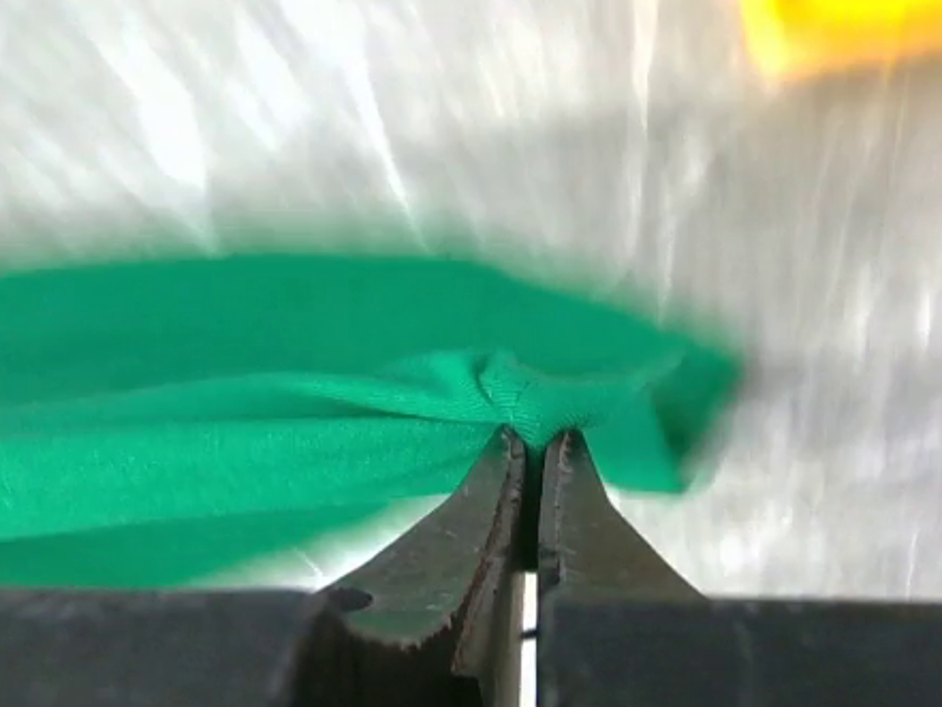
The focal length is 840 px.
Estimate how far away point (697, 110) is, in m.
0.398
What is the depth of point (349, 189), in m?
0.426
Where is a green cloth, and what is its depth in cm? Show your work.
Position in the image: (327, 351)
Opposite edges: (293, 254), (307, 540)
Apparent size = sqrt((307 - 293)**2 + (540 - 254)**2) = 286 px
True size ~ 14.5 cm
Depth = focal length * true size / apparent size = 840 * 14.5 / 286 = 42.6 cm
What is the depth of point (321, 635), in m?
0.036
